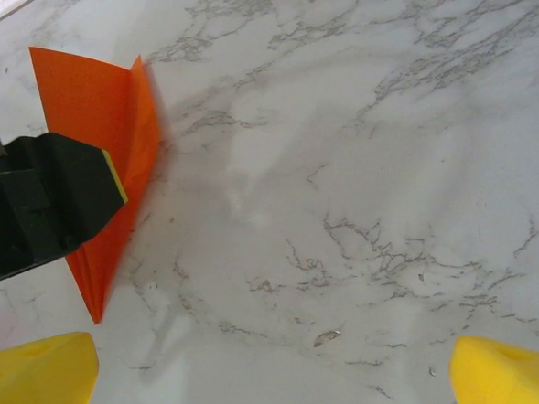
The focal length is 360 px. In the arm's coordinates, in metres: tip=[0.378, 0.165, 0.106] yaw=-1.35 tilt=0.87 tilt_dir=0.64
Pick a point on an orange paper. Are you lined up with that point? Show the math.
Orange paper: pixel (98, 102)
Going straight down, the gripper lands at: (357, 349)
Error right in the picture ≈ -0.169 m
Error up in the picture ≈ 0.168 m
Picture right, in the arm's axes = (cos(yaw), sin(yaw)) = (cos(-1.35), sin(-1.35)) = (0.219, -0.976)
Picture up, in the arm's axes = (-sin(yaw), cos(yaw)) = (0.976, 0.219)
Move = error right × picture right + error up × picture up = -0.169 × (0.219, -0.976) + 0.168 × (0.976, 0.219) = (0.127, 0.202) m
New position = tip + move = (0.378, 0.165) + (0.127, 0.202) = (0.505, 0.367) m
Distance to move = √(0.127² + 0.202²) = 0.239 m
Lined up (within 0.02 m)? 0.239 ≥ 0.02, so no
